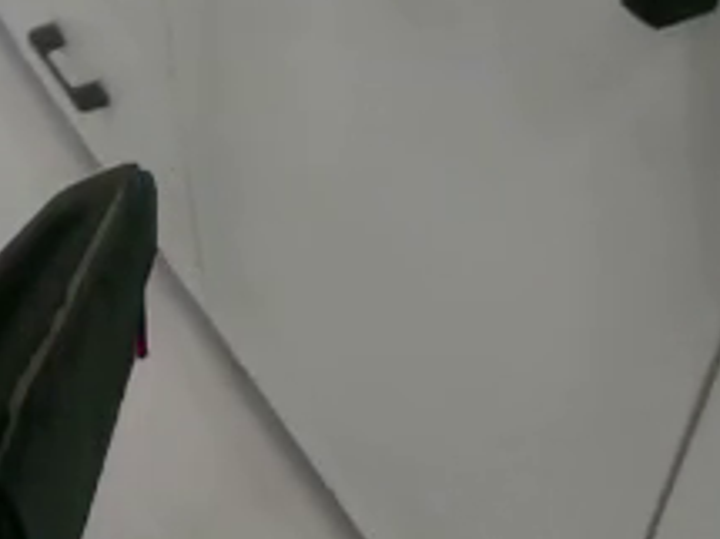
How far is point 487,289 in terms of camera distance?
0.43 metres

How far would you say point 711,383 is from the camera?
0.33 m

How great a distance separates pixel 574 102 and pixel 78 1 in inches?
22.64

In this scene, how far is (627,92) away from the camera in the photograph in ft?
1.00

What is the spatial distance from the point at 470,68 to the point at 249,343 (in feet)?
1.41

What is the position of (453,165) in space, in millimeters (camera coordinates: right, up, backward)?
(36, 40, -411)

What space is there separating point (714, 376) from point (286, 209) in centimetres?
31.4

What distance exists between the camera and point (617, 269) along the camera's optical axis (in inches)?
13.48

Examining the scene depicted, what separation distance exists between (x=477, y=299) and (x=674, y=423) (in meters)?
0.11

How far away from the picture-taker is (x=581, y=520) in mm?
440

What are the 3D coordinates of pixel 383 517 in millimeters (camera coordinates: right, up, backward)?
(15, -147, -667)

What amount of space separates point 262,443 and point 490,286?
0.51 meters

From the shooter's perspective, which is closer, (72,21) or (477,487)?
(477,487)

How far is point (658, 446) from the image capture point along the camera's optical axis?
0.37 metres

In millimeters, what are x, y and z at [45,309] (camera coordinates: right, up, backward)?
(-30, -4, -111)

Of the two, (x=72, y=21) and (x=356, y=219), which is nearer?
(x=356, y=219)

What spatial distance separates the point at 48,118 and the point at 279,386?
0.53m

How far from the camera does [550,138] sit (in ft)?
1.14

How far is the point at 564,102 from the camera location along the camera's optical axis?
0.33 metres

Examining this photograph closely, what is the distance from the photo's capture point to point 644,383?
0.36m
